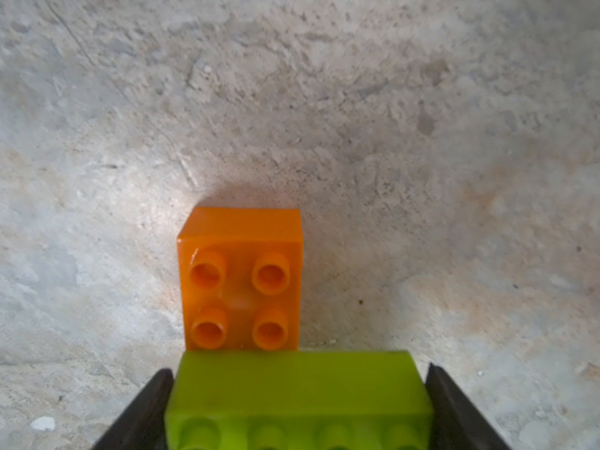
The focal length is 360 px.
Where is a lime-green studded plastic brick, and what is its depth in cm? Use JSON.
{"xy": [292, 414], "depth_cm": 7.5}
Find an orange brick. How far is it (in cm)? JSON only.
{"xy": [239, 248], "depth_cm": 8.5}
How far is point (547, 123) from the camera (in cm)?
10.1
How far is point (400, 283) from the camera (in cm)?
11.7
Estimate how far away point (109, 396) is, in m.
0.124
